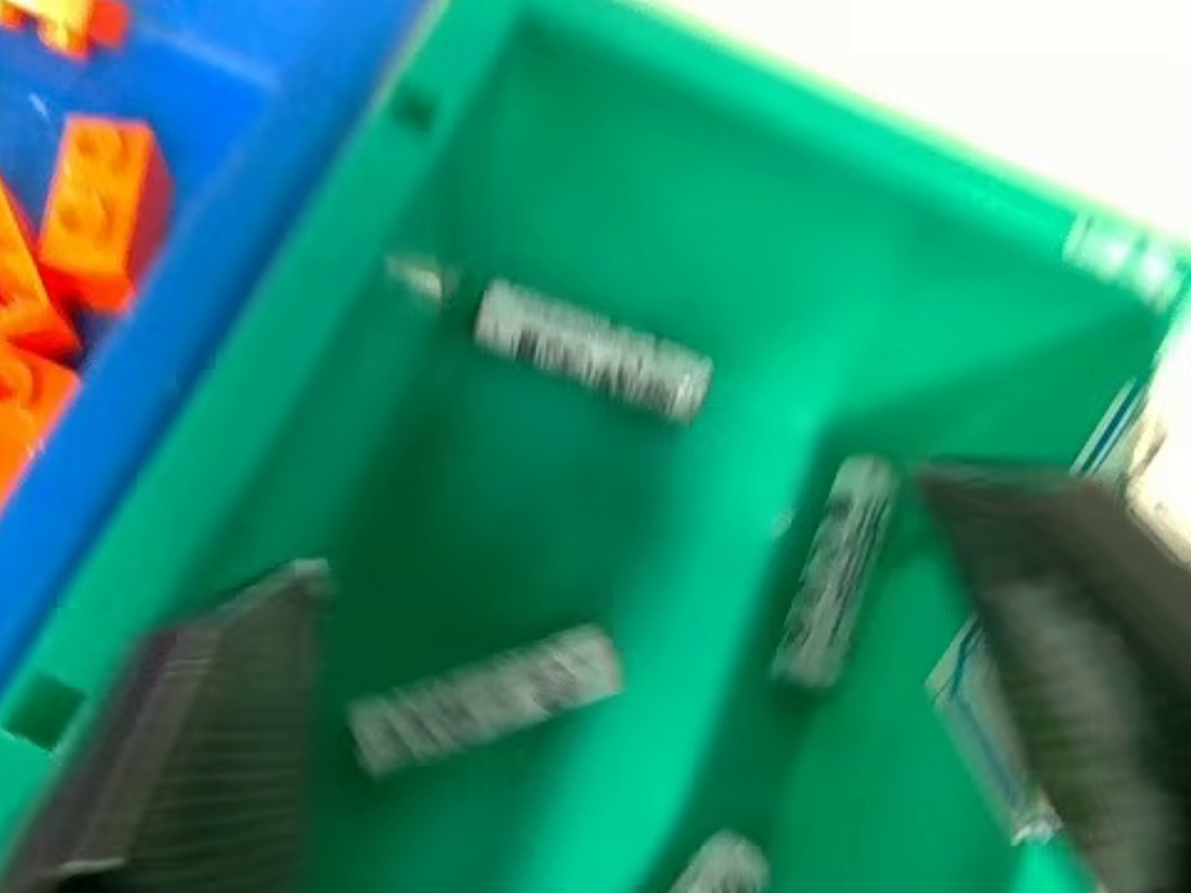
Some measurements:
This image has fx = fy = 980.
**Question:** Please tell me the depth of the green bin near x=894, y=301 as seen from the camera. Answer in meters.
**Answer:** 0.167 m

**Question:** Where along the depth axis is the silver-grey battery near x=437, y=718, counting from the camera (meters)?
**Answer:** 0.183 m

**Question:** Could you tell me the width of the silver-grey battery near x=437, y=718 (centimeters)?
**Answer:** 1.4 cm

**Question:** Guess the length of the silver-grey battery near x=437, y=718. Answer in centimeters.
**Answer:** 5.3 cm

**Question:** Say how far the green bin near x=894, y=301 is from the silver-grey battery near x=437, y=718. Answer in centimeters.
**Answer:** 11.0 cm

